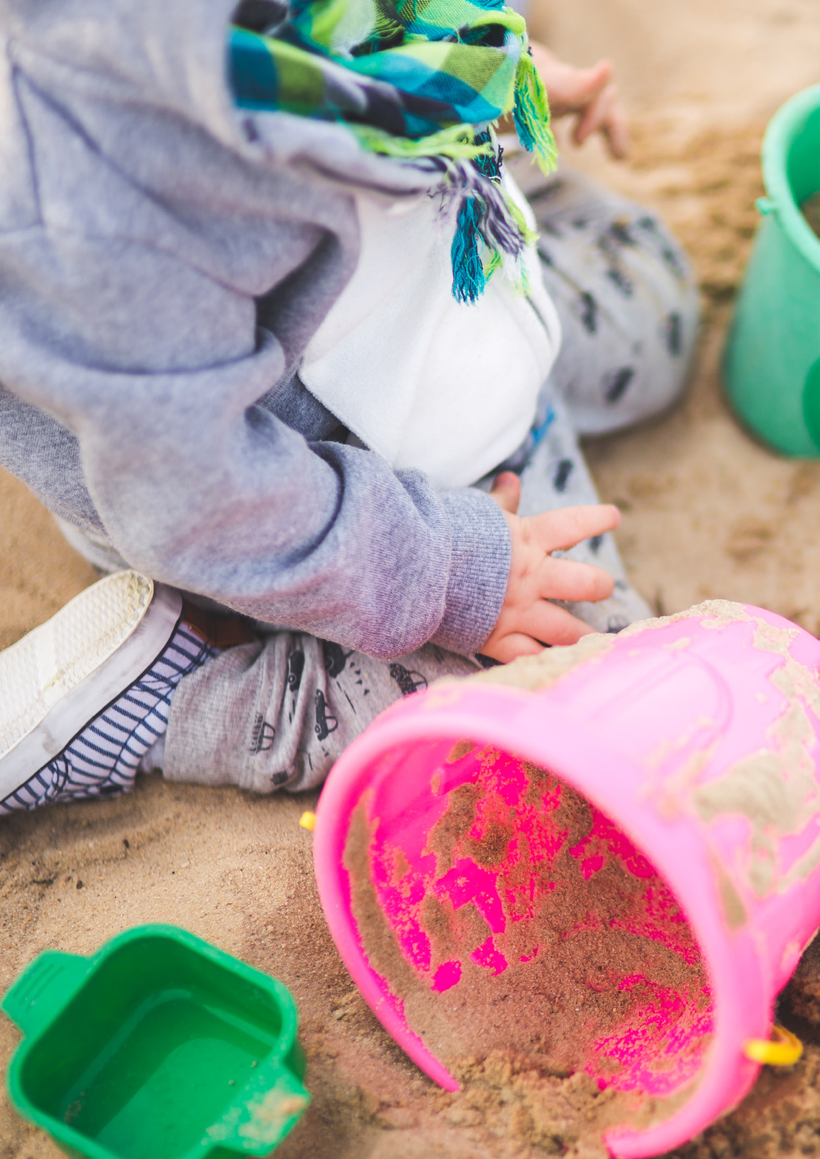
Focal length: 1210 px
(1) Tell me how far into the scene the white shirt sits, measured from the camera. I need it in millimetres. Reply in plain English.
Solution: I'd estimate 473 mm.
